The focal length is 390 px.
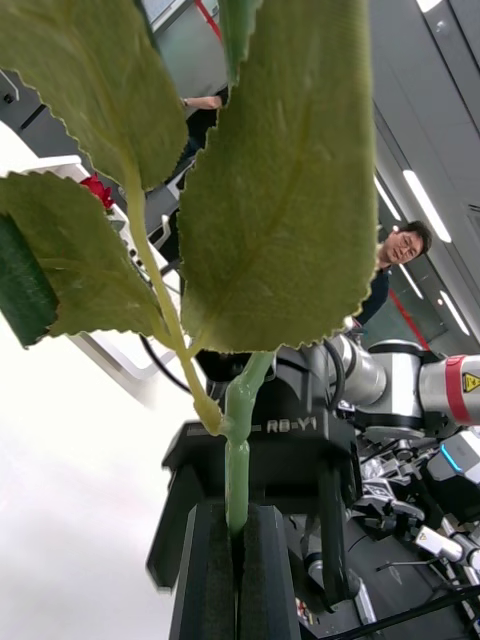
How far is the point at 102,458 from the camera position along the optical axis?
0.509m

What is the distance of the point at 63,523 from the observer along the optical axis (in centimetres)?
40.8

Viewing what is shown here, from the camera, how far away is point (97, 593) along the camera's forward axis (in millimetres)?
393

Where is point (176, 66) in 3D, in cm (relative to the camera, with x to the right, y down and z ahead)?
(-80.6, -334.1, 510.7)

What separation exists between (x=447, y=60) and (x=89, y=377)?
14.146 feet

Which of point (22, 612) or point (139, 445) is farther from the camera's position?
point (139, 445)

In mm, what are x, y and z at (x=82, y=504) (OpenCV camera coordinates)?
(-176, 210, 442)

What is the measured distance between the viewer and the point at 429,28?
3.406m

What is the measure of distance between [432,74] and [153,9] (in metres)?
2.976

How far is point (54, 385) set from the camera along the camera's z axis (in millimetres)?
516

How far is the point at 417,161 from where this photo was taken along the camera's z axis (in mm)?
4579

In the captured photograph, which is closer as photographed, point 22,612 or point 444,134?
point 22,612

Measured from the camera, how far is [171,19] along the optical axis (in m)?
4.880

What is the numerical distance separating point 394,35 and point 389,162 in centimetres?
143.4

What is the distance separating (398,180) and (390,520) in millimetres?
4621

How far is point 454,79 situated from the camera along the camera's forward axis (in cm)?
355.1

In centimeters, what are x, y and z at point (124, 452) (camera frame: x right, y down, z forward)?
(-16.0, 18.7, 55.1)

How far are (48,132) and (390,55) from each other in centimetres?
336.8

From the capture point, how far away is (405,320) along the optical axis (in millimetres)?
5058

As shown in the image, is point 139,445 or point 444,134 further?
point 444,134

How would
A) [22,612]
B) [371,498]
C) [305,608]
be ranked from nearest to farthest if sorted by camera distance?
[22,612], [371,498], [305,608]

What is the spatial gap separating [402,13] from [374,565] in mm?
4968

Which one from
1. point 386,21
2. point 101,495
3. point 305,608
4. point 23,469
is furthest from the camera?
point 386,21
